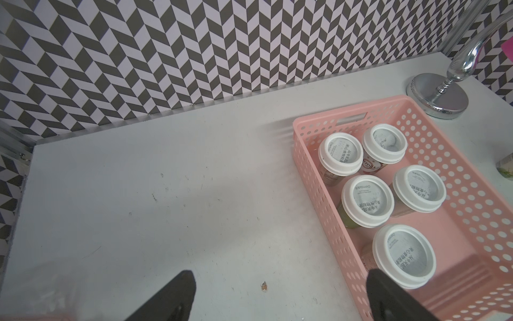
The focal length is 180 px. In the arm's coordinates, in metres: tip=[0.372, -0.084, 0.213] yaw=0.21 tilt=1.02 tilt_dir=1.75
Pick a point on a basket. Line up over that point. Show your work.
Basket: at (467, 231)
Spot straight below the gripper: (264, 283)
Gap right in the image: about 0.351 m
Gap up in the image: about 0.074 m
Image right, in the arm's axes = (cos(yaw), sin(yaw)) = (cos(0.21), sin(0.21)) = (0.978, 0.208)
Image up, in the arm's axes = (-sin(yaw), cos(yaw)) = (-0.208, 0.978)
Move = gap right * image right + gap up * image up = 0.351 * (0.978, 0.208) + 0.074 * (-0.208, 0.978) = (0.328, 0.145) m
Goal = tip + move = (0.372, -0.084) + (0.328, 0.145) = (0.700, 0.061) m
Distance to move = sqrt(0.328^2 + 0.145^2) = 0.359 m
Lined up before the move (within 0.02 m)? 0.359 >= 0.02, so no
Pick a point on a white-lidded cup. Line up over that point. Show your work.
White-lidded cup: at (399, 252)
Spot straight below the gripper: (264, 283)
Gap right in the image: about 0.176 m
Gap up in the image: about 0.033 m
Image right, in the arm's axes = (cos(yaw), sin(yaw)) = (cos(0.21), sin(0.21)) = (0.978, 0.208)
Image up, in the arm's axes = (-sin(yaw), cos(yaw)) = (-0.208, 0.978)
Move = gap right * image right + gap up * image up = 0.176 * (0.978, 0.208) + 0.033 * (-0.208, 0.978) = (0.165, 0.069) m
Goal = tip + move = (0.372, -0.084) + (0.165, 0.069) = (0.537, -0.015) m
Distance to move = sqrt(0.165^2 + 0.069^2) = 0.179 m
Lined up before the move (within 0.02 m)? 0.179 >= 0.02, so no
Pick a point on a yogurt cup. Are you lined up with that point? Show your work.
Yogurt cup: at (417, 186)
Spot straight below the gripper: (264, 283)
Gap right in the image: about 0.236 m
Gap up in the image: about 0.124 m
Image right, in the arm's axes = (cos(yaw), sin(yaw)) = (cos(0.21), sin(0.21)) = (0.978, 0.208)
Image up, in the arm's axes = (-sin(yaw), cos(yaw)) = (-0.208, 0.978)
Move = gap right * image right + gap up * image up = 0.236 * (0.978, 0.208) + 0.124 * (-0.208, 0.978) = (0.205, 0.170) m
Goal = tip + move = (0.372, -0.084) + (0.205, 0.170) = (0.577, 0.086) m
Distance to move = sqrt(0.205^2 + 0.170^2) = 0.266 m
Lined up (within 0.02 m)? 0.266 >= 0.02, so no
